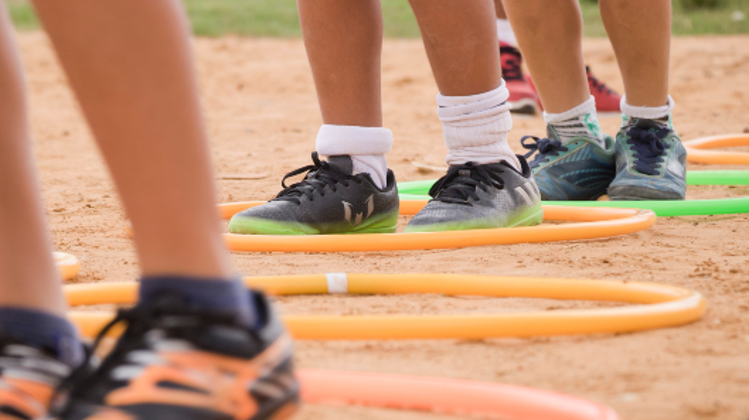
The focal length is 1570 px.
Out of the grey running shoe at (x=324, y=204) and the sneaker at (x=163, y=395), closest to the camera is the sneaker.
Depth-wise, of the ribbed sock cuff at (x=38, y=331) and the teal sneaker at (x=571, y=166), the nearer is the ribbed sock cuff.
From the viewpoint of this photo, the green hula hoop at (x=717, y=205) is two hundred centimetres away.
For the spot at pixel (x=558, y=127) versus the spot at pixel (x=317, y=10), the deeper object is the spot at pixel (x=558, y=127).
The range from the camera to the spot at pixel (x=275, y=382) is one hundred eleven centimetres.
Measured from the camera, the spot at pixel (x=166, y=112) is one hundred eight centimetres away.
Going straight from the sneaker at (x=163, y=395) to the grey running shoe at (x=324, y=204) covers eighty-one centimetres.
